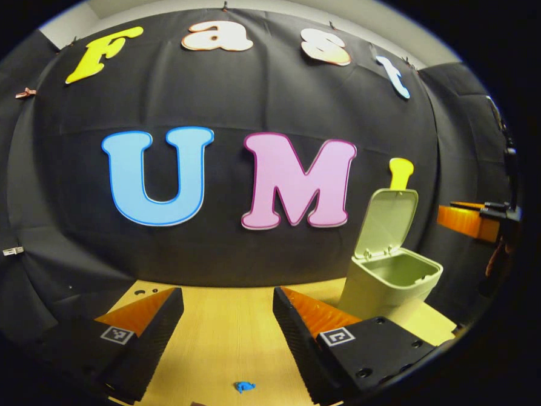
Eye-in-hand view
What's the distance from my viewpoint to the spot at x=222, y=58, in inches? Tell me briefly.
The depth of the spot at x=222, y=58 is 16.9 inches.
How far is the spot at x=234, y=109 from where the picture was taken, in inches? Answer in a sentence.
The spot at x=234, y=109 appears at a camera distance of 18.7 inches.
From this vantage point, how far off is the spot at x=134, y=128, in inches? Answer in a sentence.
In camera coordinates, the spot at x=134, y=128 has a depth of 15.9 inches.
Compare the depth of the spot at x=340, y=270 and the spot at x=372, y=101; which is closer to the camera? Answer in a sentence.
For the spot at x=340, y=270 versus the spot at x=372, y=101, closer to the camera is the spot at x=372, y=101.
